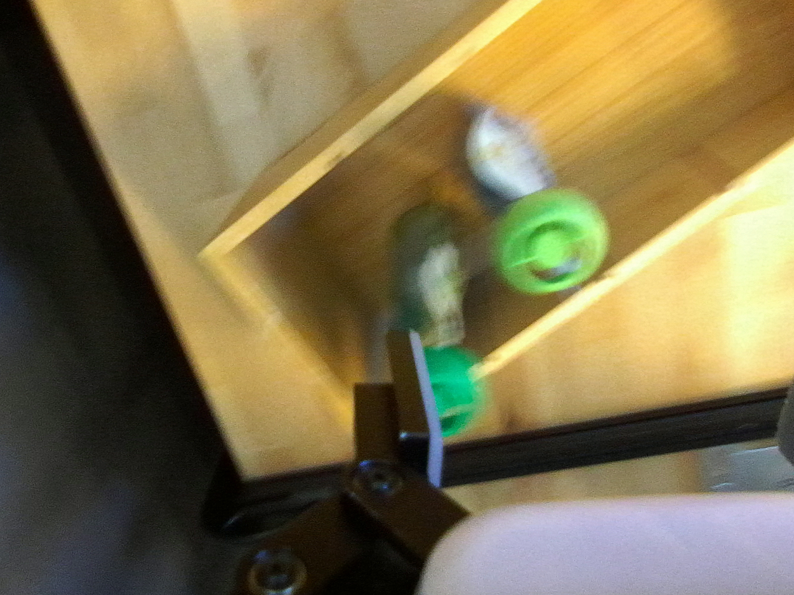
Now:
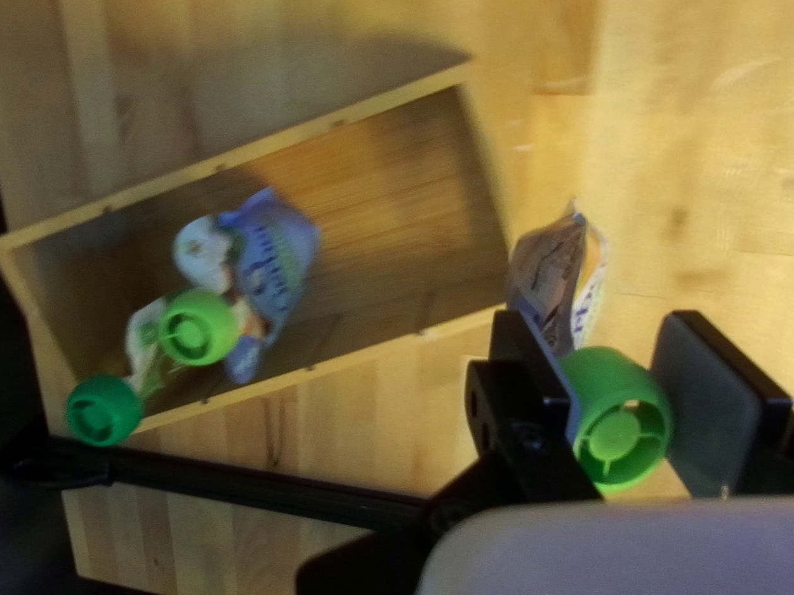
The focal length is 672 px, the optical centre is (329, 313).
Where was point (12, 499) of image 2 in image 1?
[201, 568]
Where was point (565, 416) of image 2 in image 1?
on the gripper
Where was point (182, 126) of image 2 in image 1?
[336, 60]
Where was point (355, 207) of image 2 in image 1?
[578, 79]
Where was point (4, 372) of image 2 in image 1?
[152, 436]
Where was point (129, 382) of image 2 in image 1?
[452, 346]
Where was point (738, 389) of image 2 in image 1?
on the gripper
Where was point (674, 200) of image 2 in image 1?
out of view
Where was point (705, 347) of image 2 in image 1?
on the gripper
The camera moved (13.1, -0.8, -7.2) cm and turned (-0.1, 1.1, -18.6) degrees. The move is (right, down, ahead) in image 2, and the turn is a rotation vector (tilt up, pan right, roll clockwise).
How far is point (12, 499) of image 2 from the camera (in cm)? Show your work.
Match in image 1: (201, 568)
Lens distortion: small
Without the rotation = (201, 568) rotated by (0.1, -1.1, 18.6) degrees = (113, 511)
Disparity in x = 113 - 12 = 101 px
Pixels from centre = 113 - 329 = -216 px
Depth = (focal length × move right - pixels from centre × move ahead) / disparity = (672 × 13.1 - (-216) × (-7.2)) / 101 = (8803.2 - 1555.2) / 101 = 7248 / 101 = 71.8 cm
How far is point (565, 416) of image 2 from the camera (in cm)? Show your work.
Match in image 1: it moves with the camera, so can't triangulate
Depth ≈ 12.0 cm
